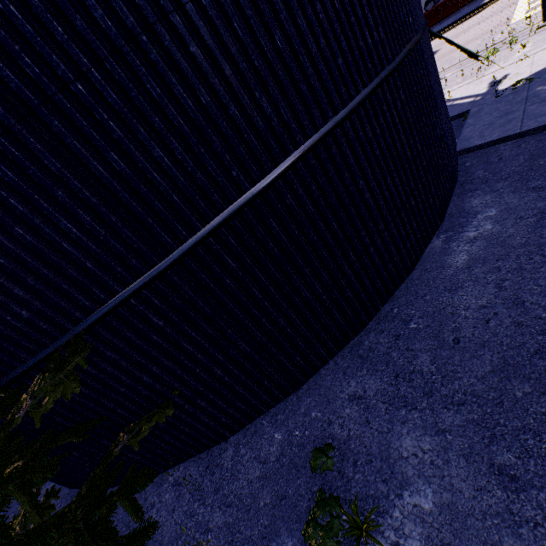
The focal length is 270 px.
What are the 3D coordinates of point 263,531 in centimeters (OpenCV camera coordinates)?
(-12, 315, 332)

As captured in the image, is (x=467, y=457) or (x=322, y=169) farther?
(x=322, y=169)

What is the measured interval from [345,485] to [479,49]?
1744cm

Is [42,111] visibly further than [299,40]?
No

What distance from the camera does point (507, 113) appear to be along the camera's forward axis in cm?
676

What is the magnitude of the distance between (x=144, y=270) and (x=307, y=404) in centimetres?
308

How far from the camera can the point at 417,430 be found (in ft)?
10.4

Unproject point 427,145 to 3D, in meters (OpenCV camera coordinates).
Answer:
(2.82, -2.32, 4.97)

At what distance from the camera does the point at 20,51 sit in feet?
7.27

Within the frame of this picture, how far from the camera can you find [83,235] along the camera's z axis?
2818 mm

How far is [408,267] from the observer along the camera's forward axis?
16.0 ft

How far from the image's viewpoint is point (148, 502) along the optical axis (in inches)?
180

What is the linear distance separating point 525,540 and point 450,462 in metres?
0.67

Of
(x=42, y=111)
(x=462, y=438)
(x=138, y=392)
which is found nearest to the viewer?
(x=42, y=111)

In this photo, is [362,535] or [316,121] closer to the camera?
[362,535]

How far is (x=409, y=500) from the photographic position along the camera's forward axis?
2783 millimetres

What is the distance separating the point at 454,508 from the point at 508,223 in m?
4.24

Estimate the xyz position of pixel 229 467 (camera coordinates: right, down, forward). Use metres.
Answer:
(-0.66, 2.98, 4.20)

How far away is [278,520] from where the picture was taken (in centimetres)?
331

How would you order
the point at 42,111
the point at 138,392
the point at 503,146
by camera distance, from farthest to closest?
the point at 503,146 → the point at 138,392 → the point at 42,111

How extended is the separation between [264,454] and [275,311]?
6.99 feet

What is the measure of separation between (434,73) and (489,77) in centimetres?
548

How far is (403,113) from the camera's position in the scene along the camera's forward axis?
4.37 metres
